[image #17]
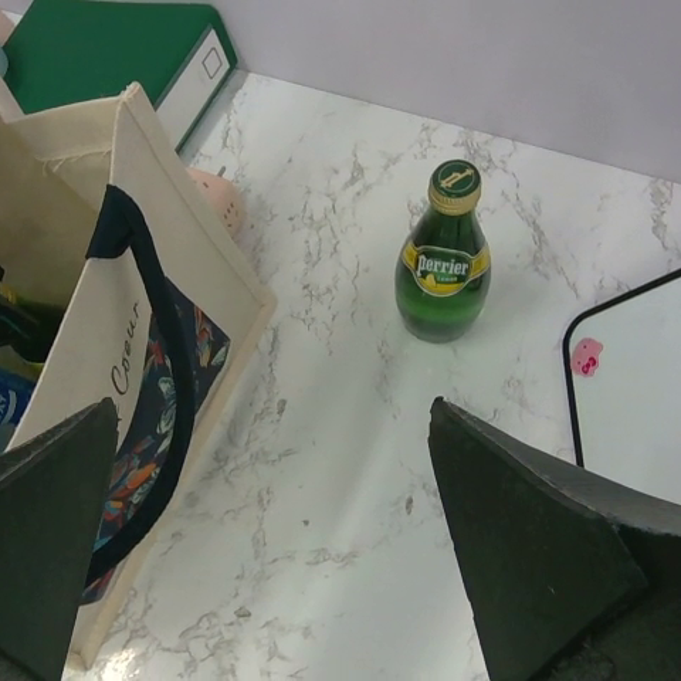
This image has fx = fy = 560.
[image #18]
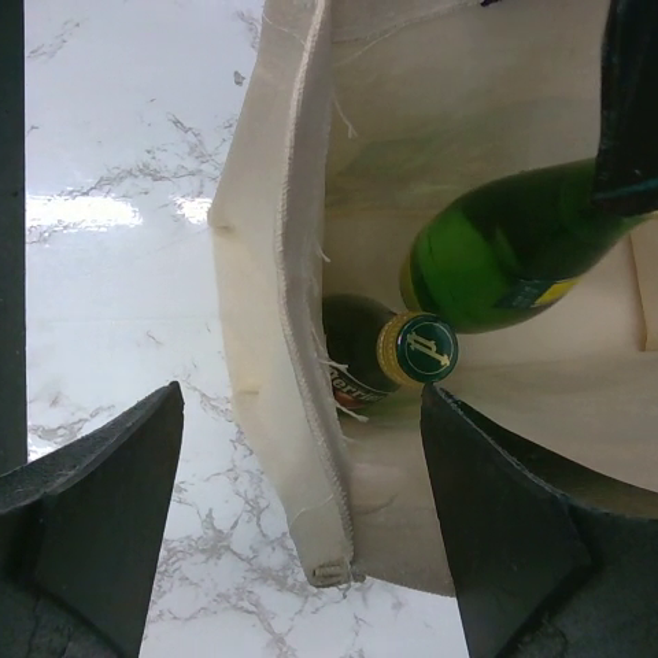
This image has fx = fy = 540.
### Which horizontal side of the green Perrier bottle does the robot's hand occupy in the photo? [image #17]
Left

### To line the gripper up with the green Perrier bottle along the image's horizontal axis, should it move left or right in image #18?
Right

